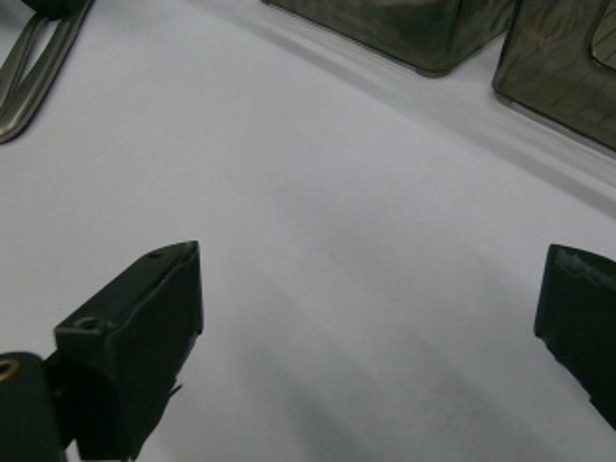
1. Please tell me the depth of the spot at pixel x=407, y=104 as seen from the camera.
198 mm
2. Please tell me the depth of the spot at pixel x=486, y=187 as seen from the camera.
163 mm
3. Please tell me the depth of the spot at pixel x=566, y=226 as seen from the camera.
148 mm
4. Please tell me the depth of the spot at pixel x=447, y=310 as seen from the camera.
133 mm
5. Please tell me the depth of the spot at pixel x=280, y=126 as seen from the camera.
197 mm
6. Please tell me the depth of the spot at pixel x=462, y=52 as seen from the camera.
208 mm
